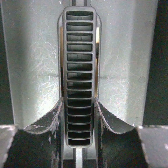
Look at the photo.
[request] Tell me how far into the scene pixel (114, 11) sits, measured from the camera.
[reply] Approximately 15.6 centimeters.
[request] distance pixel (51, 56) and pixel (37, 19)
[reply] I get 4.4 centimeters.
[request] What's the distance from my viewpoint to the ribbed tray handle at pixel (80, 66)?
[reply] The depth is 11.6 centimeters.
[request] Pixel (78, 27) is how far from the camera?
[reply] 10.9 centimeters from the camera.
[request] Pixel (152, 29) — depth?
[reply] About 16.1 centimeters.
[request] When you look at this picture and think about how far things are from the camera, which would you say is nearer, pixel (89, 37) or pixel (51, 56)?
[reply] Pixel (89, 37) is in front.
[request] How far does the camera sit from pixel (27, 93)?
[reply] Maybe 17.3 centimeters.
